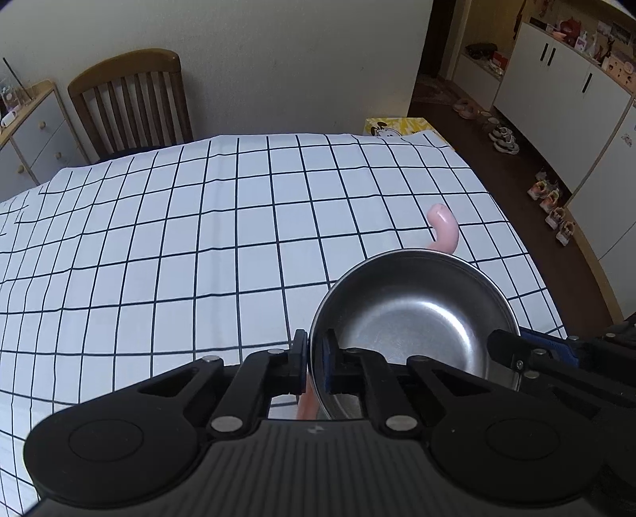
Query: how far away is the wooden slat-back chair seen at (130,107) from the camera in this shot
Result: about 0.735m
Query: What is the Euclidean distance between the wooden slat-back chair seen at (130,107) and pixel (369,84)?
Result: about 0.815m
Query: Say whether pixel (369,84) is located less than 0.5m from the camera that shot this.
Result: no
